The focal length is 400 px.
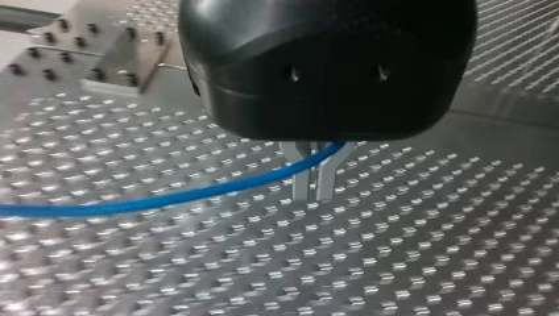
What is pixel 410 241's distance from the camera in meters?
0.28

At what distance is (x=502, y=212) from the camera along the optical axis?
31.1 centimetres

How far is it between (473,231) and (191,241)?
0.20m

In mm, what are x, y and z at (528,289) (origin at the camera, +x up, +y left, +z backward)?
(-78, -160, -264)

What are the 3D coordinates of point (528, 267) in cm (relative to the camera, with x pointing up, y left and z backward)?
(-6.7, -16.8, -27.6)

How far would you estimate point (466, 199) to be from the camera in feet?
1.03

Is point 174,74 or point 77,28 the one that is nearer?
point 174,74

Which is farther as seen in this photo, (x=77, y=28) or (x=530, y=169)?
(x=77, y=28)

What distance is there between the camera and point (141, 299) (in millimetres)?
225

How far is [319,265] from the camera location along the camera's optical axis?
256 millimetres

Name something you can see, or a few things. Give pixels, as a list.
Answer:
- blue cable (164,198)

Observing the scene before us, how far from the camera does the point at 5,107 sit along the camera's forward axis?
0.32 metres

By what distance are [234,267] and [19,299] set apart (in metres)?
0.12

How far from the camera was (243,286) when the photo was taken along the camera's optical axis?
0.24m

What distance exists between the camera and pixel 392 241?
0.913 ft

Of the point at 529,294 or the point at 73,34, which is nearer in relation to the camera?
the point at 529,294

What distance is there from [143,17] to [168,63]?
0.331 ft

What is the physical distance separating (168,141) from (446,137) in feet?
0.81
